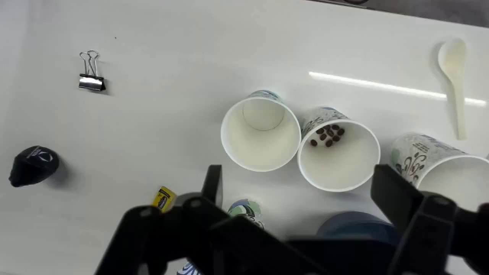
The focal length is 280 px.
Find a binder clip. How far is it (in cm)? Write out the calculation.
Location: (90, 80)
Edge pixels: (92, 50), (92, 89)
Span in the image = 89 - 50 = 39 px
Real span: about 5.6 cm
Distance = focal length * real span / span in the image = 280 * 5.6 / 39 = 40.2 cm
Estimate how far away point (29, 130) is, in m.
0.458
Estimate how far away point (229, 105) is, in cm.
41.3
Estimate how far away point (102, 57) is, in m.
0.402
